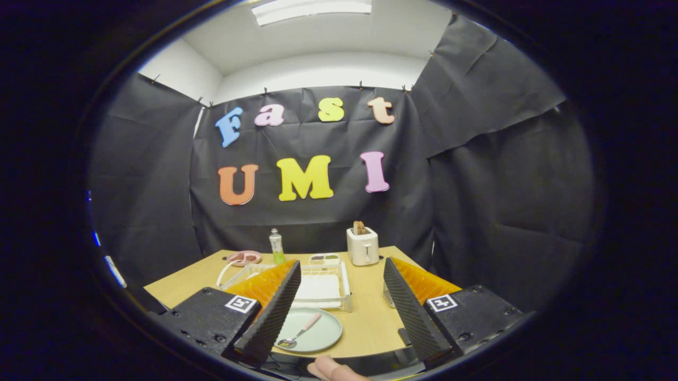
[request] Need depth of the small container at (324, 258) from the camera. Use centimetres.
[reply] The camera is 81.3 cm from the small container at (324, 258).
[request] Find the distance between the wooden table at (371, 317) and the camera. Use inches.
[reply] It's roughly 12.7 in from the lens.
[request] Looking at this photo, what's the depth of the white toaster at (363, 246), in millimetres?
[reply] Somewhere near 706 mm.
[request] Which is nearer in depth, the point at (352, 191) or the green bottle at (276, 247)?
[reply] It looks like the green bottle at (276, 247) is nearer.
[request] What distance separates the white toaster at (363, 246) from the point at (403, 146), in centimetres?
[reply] approx 84.2 cm
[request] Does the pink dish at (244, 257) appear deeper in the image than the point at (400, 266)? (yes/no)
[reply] yes
